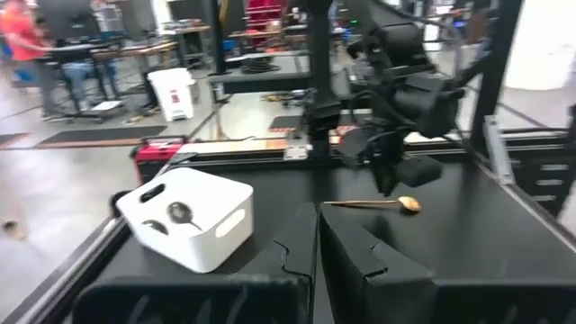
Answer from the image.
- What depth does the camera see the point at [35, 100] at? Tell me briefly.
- Somewhere near 4.39 meters.
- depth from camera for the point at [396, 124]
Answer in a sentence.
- It's roughly 0.43 meters from the lens.
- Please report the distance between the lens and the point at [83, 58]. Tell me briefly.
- Roughly 3.62 meters.
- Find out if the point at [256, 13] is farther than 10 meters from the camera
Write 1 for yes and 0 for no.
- 0
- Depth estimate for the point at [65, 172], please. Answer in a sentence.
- The camera is 2.66 meters from the point at [65, 172].
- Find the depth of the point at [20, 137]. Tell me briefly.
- About 3.55 meters from the camera.
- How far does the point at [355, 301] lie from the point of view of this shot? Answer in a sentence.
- I'd say 0.06 meters.
